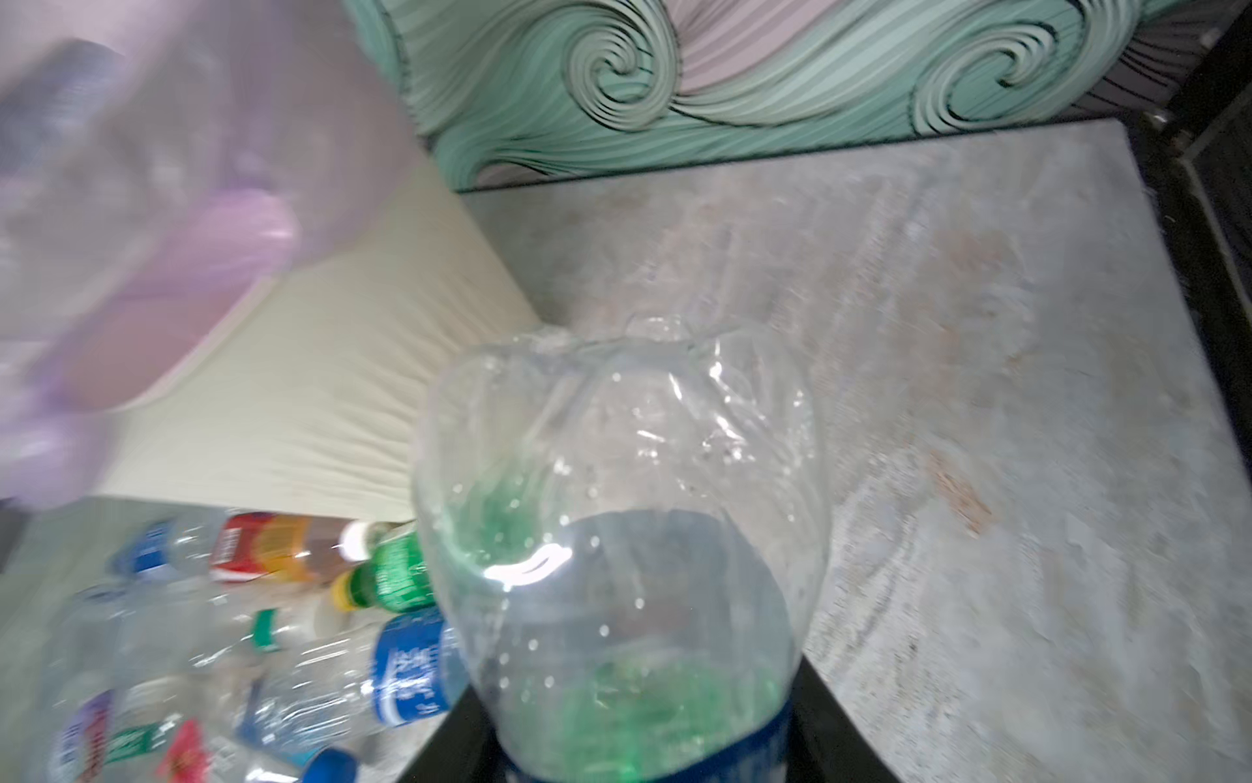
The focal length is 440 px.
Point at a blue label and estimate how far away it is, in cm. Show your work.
Position in the image: (411, 697)
Edges: (374, 668), (439, 665)
Size in pixels = √((439 - 374)² + (668 - 665)²) = 65 px
Physical size ≈ 4.2 cm
Distance = focal length × physical size / size in pixels = 440 × 4.2 / 65 = 28.4 cm
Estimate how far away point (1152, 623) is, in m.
0.247
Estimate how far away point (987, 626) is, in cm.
26.5
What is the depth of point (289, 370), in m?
0.185
